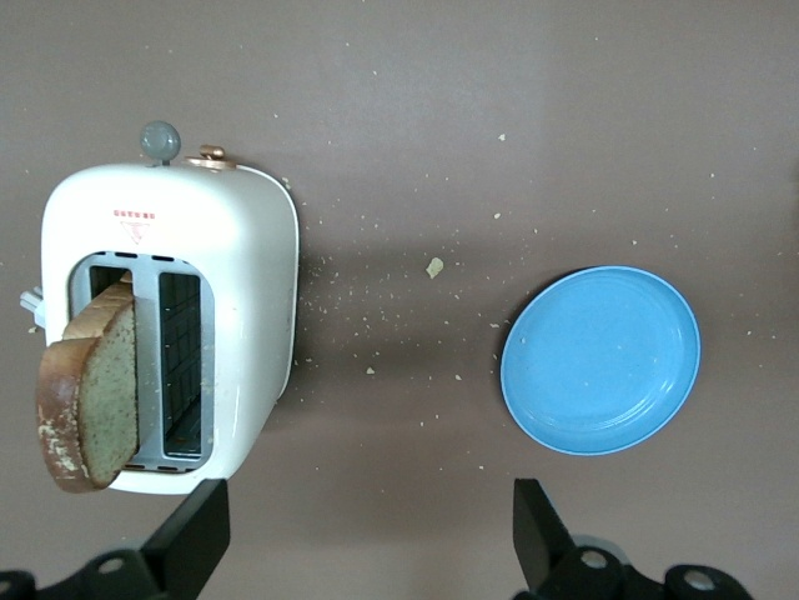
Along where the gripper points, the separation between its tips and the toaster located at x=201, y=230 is 13.0 cm.
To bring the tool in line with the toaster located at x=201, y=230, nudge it left.
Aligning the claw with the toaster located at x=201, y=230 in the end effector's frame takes 11.0 cm to the left and 9.5 cm up.
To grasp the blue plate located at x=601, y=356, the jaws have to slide right.
